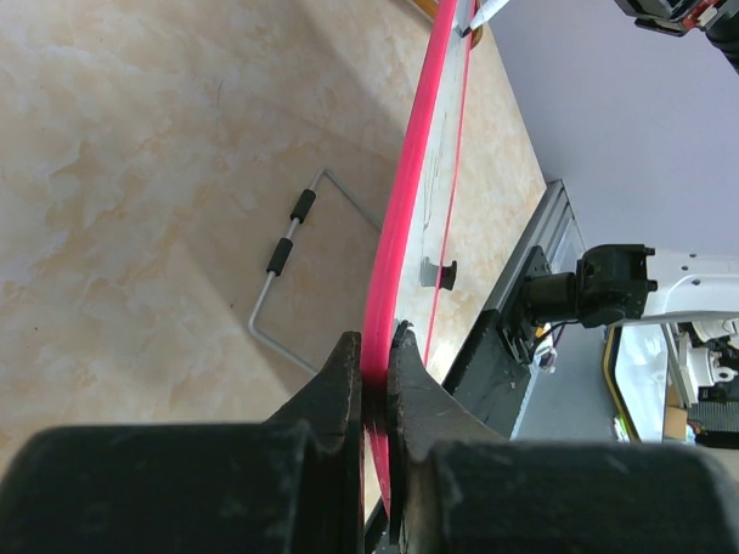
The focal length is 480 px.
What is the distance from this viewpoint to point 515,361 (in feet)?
1.908

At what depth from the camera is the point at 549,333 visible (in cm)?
63.1

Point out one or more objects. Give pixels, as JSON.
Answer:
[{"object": "wire stand", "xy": [278, 255]}]

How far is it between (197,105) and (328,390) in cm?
25.8

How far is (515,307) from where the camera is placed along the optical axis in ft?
1.964

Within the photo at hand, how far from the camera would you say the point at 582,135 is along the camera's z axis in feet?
2.518

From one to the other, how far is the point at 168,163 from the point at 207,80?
2.64 inches

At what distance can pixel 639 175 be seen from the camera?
76.5cm

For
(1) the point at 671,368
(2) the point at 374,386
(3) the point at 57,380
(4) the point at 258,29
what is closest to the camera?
(2) the point at 374,386

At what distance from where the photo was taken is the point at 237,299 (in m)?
0.297

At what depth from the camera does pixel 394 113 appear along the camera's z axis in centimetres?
46.5

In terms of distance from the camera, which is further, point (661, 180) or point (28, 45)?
point (661, 180)

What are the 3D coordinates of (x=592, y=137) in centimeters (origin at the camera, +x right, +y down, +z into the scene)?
(36.2, -22.5, 76.3)

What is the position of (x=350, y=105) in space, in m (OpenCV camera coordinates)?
(-0.016, -0.150, 0.414)

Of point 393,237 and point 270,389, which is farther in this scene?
point 270,389

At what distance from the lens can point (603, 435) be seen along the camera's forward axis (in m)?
0.818

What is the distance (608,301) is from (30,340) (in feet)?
1.727

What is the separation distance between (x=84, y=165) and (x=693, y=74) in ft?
2.494
